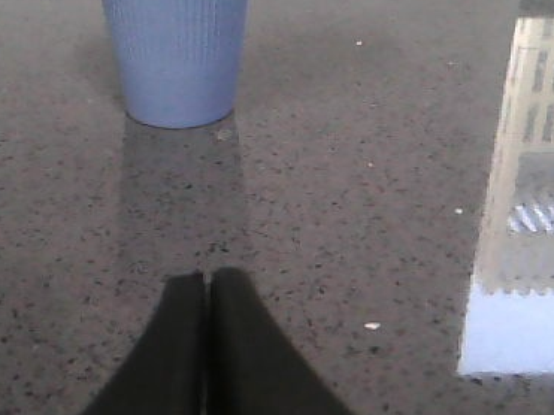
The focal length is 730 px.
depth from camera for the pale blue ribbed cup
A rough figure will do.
approx. 311 millimeters

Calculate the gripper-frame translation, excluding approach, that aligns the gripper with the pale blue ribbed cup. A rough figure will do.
left 15 millimeters and up 11 millimeters

